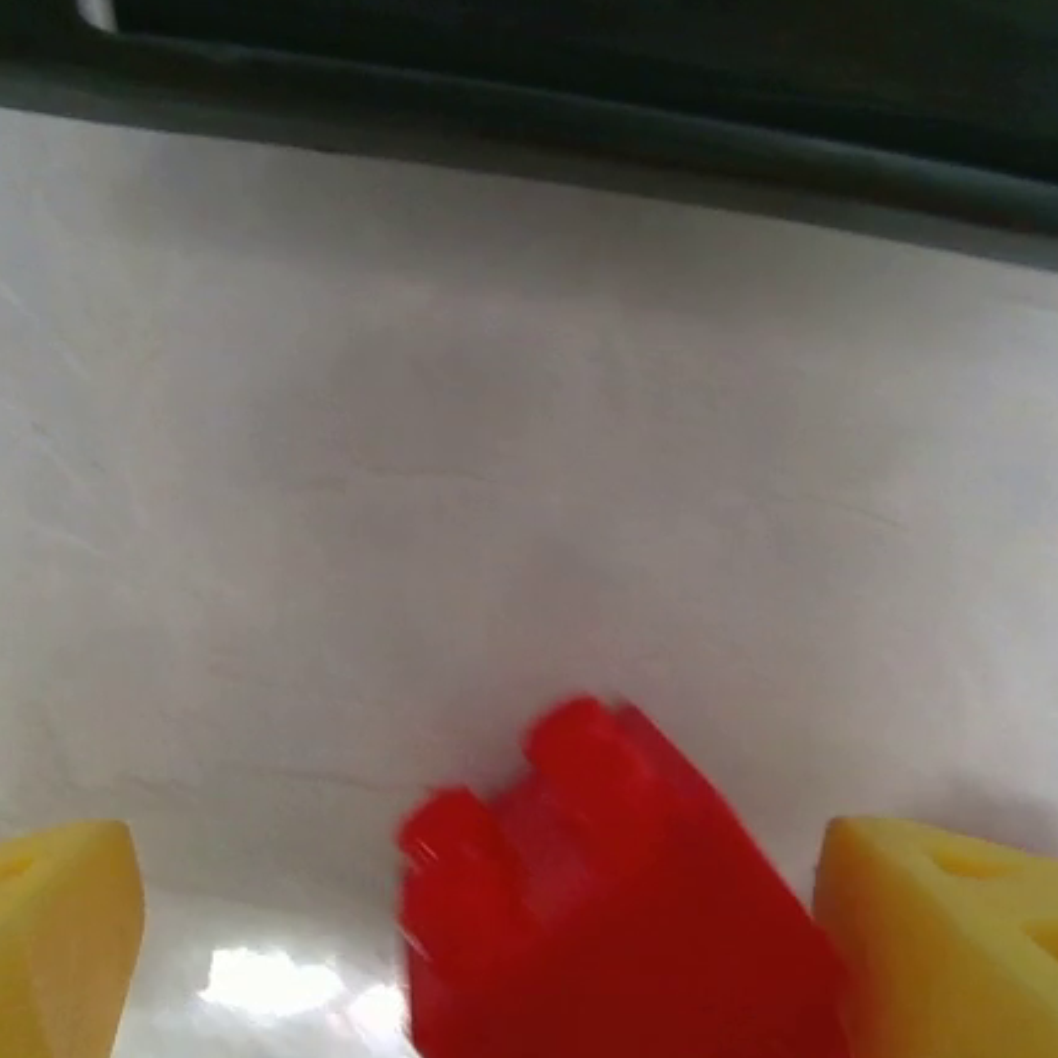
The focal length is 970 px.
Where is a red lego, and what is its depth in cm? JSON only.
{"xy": [611, 897], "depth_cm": 7.6}
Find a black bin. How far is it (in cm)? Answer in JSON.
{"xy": [630, 40], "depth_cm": 6.4}
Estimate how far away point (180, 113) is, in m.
0.068
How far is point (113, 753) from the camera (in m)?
0.102
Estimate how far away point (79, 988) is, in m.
0.080
